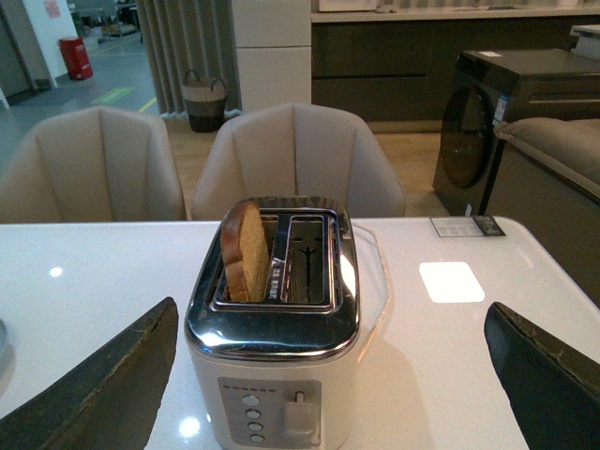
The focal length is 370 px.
Query: tool tip to the toaster seen at column 273, row 348, in tool frame
Measure in meters.
Result: left 0.029 metres; down 0.149 metres; forward 0.123 metres
Query: Along the approach direction, how far is the bread seen at column 243, row 252 past the fingertips, in meters?
Result: approx. 0.209 metres
Query: Side offset from my fingertips to the bread seen at column 243, row 252, in meters?
Result: left 0.060 metres
